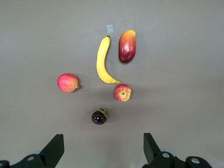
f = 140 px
Aiming the tool tip at the banana at (102, 63) without moving forward requires 1.2 inches left and 4.6 inches up.
